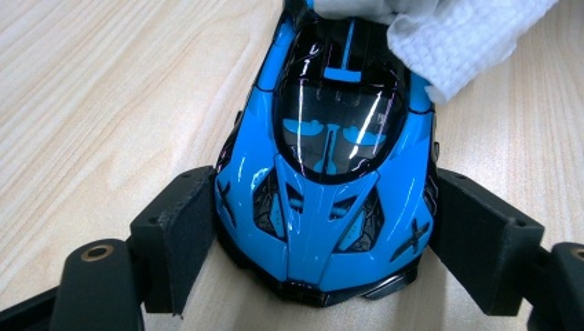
direction to move the white wipe to reach the blue toy car, left or right: left
the on-screen vertical direction for getting the white wipe to the blue toy car is down
